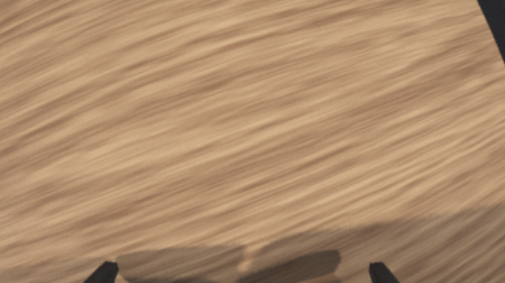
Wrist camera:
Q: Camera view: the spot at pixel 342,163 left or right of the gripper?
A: Right.
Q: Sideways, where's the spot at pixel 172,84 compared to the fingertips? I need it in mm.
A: 28 millimeters left.
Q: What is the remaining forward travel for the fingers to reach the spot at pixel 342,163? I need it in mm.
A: Roughly 35 millimeters.
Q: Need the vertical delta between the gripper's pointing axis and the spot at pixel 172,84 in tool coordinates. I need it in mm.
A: 61 millimeters up.
